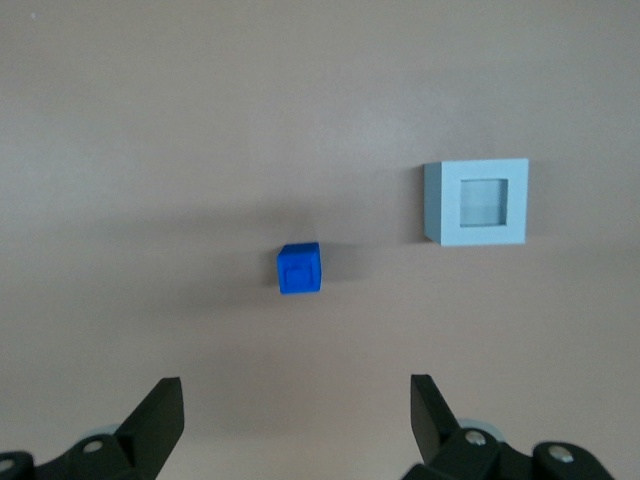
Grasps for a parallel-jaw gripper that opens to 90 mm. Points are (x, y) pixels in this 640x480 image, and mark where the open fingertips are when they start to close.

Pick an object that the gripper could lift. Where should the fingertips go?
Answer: [[272, 269], [328, 266]]

